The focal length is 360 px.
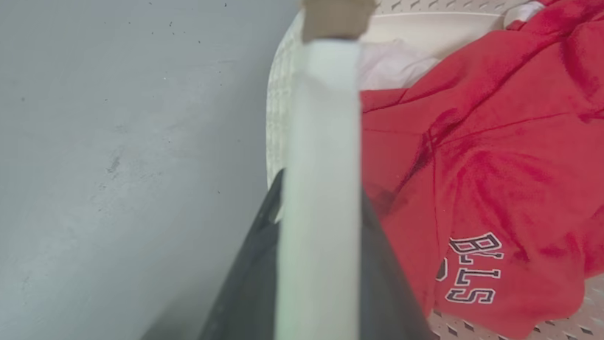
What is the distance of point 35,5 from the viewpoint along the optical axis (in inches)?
15.71

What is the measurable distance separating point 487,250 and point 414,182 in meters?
0.06

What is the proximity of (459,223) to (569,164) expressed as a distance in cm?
6.7

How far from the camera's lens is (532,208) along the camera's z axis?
192 mm

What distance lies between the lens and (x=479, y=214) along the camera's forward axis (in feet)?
0.67

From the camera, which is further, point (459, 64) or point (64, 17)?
point (64, 17)

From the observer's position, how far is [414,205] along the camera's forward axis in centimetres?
19.7

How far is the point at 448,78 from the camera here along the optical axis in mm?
215

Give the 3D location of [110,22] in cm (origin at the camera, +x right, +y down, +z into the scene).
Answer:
(-21.4, -16.5, 40.6)

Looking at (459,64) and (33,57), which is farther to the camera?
(33,57)

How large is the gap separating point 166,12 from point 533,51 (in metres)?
0.36

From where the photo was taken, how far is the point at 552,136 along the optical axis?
7.30 inches

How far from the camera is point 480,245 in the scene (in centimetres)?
20.6

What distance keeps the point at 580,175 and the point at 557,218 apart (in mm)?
27

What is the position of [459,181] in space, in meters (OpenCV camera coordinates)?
(0.090, 0.006, 0.200)

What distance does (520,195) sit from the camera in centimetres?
19.3

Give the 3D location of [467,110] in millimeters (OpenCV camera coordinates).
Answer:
(98, -35, 205)

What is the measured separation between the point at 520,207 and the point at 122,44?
0.41 meters

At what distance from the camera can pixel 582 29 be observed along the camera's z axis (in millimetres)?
187

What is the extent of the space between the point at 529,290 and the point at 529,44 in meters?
0.15
